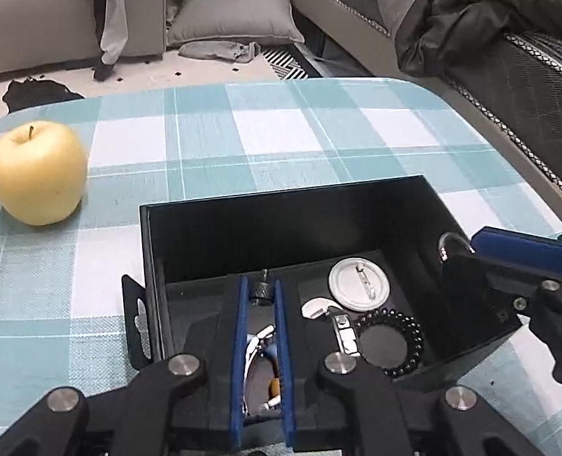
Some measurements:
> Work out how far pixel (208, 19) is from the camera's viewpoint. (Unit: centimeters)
119.2 centimeters
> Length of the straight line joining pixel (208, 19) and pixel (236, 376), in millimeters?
1365 millimeters
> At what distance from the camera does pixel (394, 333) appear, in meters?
0.235 meters
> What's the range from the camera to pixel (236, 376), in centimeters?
7.9 centimeters
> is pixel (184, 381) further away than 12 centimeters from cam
no
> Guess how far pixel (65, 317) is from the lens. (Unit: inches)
8.3 inches
